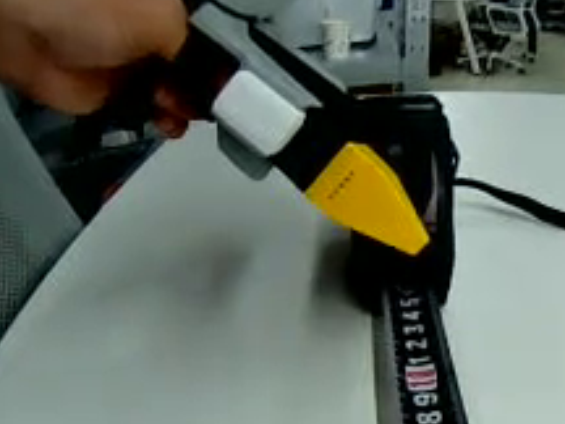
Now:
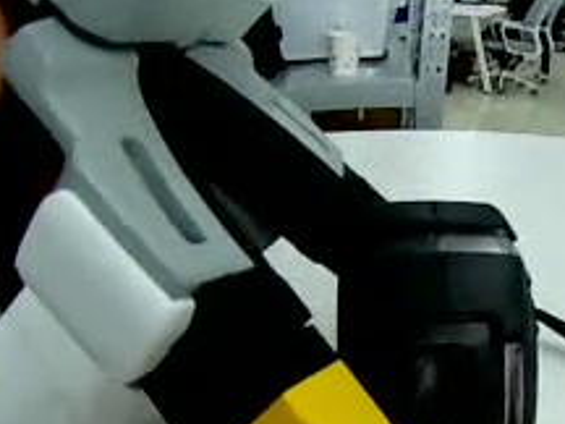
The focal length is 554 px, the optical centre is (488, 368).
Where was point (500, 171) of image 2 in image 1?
[466, 116]
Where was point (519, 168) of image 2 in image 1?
[481, 114]
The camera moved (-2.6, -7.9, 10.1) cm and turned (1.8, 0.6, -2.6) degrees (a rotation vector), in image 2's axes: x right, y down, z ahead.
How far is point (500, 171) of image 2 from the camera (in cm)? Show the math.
Same point in image 1: (466, 116)
Lens distortion: too large to triangulate
Depth ≈ 40.4 cm
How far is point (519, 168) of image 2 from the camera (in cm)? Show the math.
Same point in image 1: (481, 114)
Lens distortion: too large to triangulate
Depth ≈ 41.2 cm
